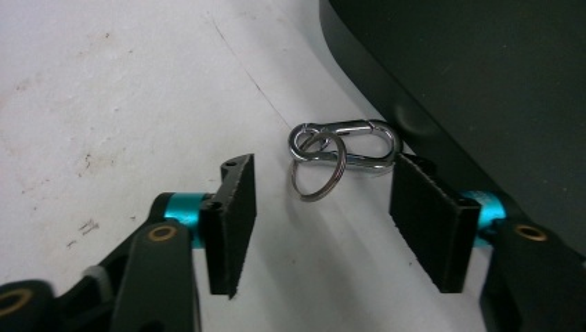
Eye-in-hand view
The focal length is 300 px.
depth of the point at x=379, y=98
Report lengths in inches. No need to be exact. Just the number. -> 5
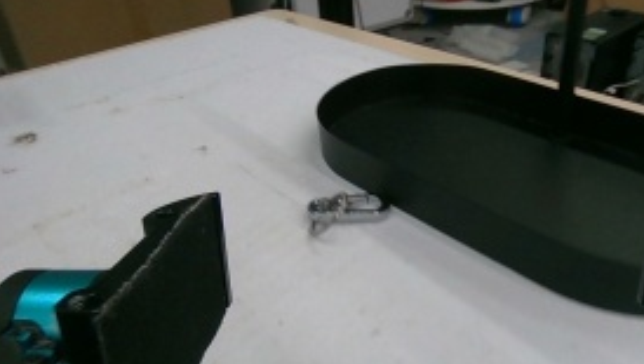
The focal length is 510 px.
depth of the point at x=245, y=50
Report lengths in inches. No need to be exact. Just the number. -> 24
